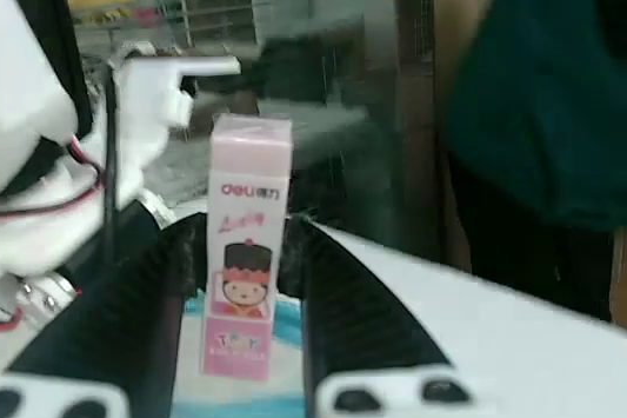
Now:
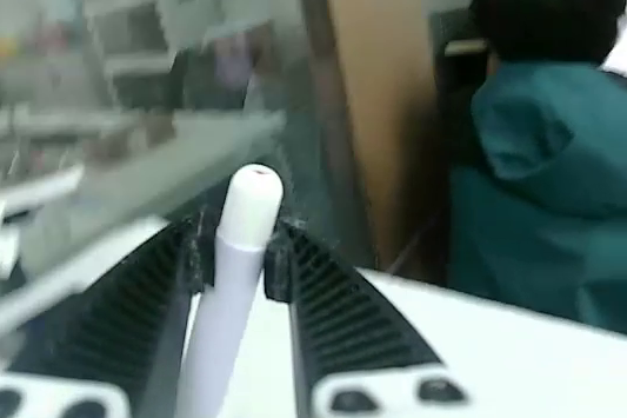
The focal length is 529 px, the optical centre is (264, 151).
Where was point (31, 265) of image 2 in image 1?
hidden
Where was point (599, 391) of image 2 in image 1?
out of view
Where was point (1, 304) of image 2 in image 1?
hidden
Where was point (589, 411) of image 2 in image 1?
out of view
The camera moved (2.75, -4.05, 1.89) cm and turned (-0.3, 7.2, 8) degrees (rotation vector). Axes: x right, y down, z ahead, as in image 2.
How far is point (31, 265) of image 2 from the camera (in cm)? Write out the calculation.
Match in image 1: hidden, so can't triangulate
Depth ≈ 76.8 cm
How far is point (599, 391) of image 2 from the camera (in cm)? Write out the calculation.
Match in image 1: out of view, so can't triangulate
Depth ≈ 36.7 cm
